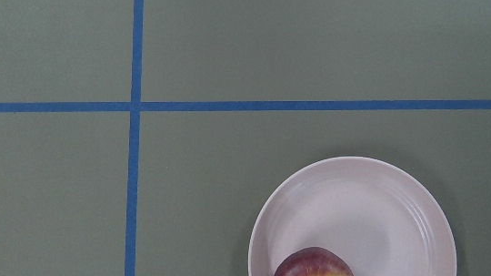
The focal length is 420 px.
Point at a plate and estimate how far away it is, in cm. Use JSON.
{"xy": [358, 207], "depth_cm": 43.1}
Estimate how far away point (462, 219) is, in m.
0.44
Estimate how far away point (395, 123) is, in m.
0.45
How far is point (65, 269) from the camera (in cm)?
41.8
